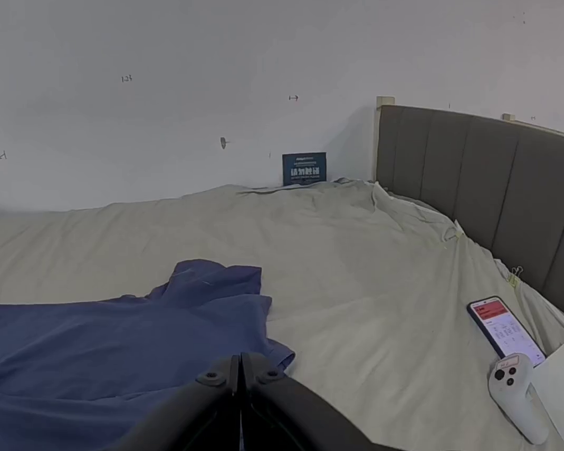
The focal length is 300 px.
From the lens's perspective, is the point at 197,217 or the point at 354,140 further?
the point at 354,140

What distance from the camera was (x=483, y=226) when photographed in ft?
1.891

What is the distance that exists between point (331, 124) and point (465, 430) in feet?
3.479

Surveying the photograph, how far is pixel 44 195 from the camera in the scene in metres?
0.980

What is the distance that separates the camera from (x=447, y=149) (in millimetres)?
687

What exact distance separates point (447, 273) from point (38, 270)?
0.892 meters

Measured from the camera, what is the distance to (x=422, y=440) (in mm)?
260

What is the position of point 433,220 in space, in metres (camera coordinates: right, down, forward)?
(0.386, -0.013, 0.707)

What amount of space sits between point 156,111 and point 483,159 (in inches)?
40.01

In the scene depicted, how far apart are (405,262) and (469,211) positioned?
222 millimetres

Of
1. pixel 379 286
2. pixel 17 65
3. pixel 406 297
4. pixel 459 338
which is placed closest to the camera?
pixel 459 338

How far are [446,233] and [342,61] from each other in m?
0.755

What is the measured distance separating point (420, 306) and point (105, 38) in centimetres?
123.3

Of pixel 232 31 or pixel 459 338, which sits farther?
pixel 232 31

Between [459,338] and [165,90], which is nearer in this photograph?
[459,338]

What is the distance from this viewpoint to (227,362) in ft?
0.326

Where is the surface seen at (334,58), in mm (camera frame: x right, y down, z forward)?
(211, -626, 1016)

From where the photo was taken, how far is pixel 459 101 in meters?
1.172

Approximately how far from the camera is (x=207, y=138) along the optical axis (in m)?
1.047

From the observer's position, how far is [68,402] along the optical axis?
0.895 feet

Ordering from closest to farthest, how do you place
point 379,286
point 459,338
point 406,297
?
point 459,338 < point 406,297 < point 379,286

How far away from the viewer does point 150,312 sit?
0.441m

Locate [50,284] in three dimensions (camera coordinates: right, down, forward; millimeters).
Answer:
(-487, 127, 500)
